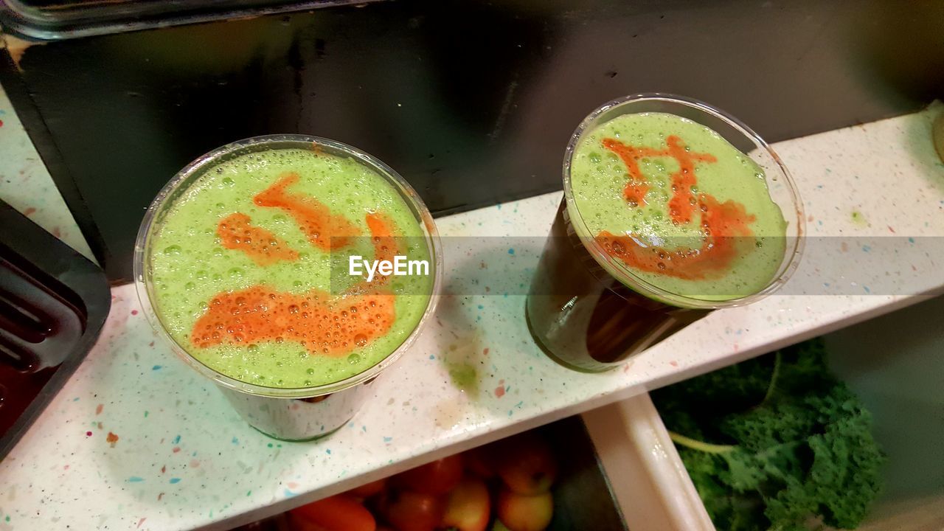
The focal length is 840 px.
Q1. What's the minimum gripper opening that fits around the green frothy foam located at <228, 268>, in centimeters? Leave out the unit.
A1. 8.7

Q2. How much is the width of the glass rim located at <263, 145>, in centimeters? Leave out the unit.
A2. 9.7

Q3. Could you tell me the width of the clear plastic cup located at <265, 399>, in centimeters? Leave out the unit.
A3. 9.5

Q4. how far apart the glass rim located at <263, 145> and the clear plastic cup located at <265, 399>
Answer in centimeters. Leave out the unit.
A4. 8.4

